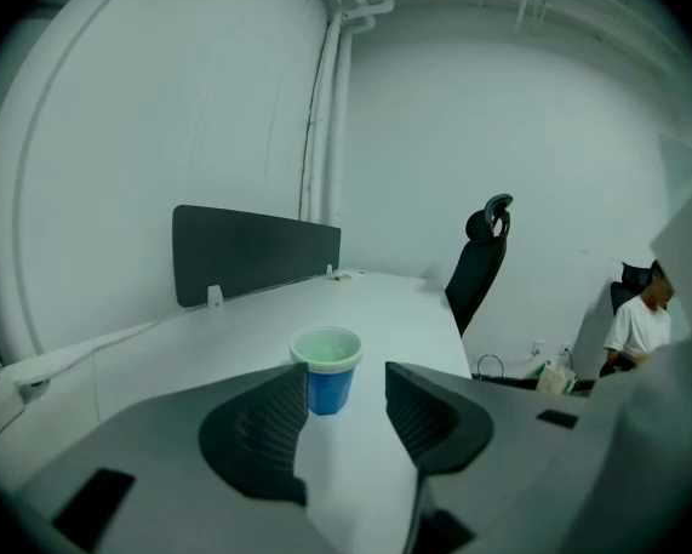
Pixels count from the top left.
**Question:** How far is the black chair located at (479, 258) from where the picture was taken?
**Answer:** The black chair located at (479, 258) has a depth from the camera of 54.1 cm.

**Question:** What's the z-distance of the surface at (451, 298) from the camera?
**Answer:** Seen from the camera, the surface at (451, 298) lies at a depth of 66.6 cm.

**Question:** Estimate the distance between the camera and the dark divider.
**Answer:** The dark divider sits 53.5 cm from the camera.

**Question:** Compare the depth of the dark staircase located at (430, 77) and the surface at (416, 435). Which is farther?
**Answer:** This image doesn't seem to have a dark staircase in it.

